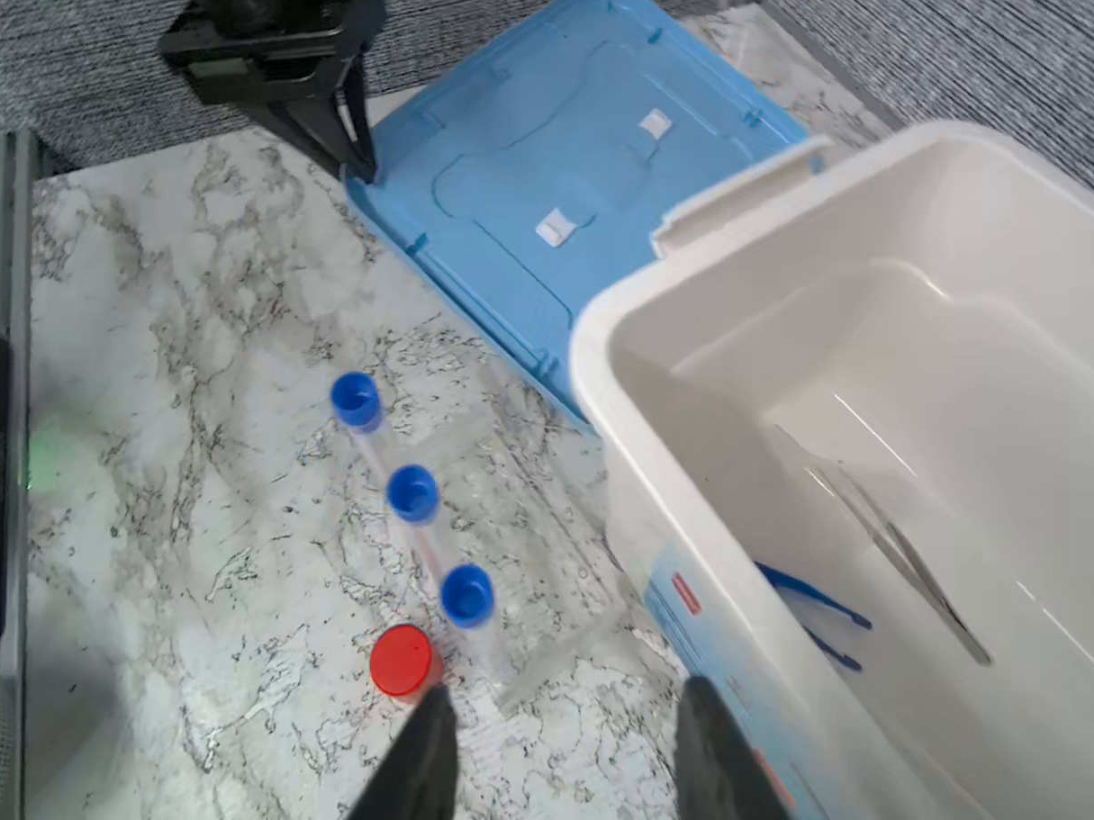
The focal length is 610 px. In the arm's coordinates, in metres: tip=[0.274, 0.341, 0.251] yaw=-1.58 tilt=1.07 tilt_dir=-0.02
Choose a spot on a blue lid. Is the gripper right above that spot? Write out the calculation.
Blue lid: at (593, 119)
Where the gripper would land: (540, 786)
Offset right in the picture ≈ 0.032 m
Offset up in the picture ≈ 0.341 m
Picture right, in the arm's axes = (cos(yaw), sin(yaw)) = (cos(-1.58), sin(-1.58)) = (-0.009, -1.000)
Picture up, in the arm's axes = (-sin(yaw), cos(yaw)) = (1.000, -0.009)
Move = offset right * picture right + offset up * picture up = 0.032 * (-0.009, -1.000) + 0.341 * (1.000, -0.009) = (0.341, -0.035) m
Target = tip + move = (0.274, 0.341) + (0.341, -0.035) = (0.615, 0.306) m
Distance to move = sqrt(0.341^2 + (-0.035)^2) = 0.343 m
Lined up (within 0.02 m)? 0.343 >= 0.02, so no
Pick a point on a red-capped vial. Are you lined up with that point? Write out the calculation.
Red-capped vial: at (402, 659)
Where the gripper would land: (540, 786)
Offset right in the picture ≈ -0.064 m
Offset up in the picture ≈ 0.045 m
Picture right, in the arm's axes = (cos(yaw), sin(yaw)) = (cos(-1.58), sin(-1.58)) = (-0.009, -1.000)
Picture up, in the arm's axes = (-sin(yaw), cos(yaw)) = (1.000, -0.009)
Move = offset right * picture right + offset up * picture up = -0.064 * (-0.009, -1.000) + 0.045 * (1.000, -0.009) = (0.046, 0.064) m
Target = tip + move = (0.274, 0.341) + (0.046, 0.064) = (0.320, 0.405) m
Distance to move = sqrt(0.046^2 + 0.064^2) = 0.079 m
Lined up (within 0.02 m)? 0.079 >= 0.02, so no
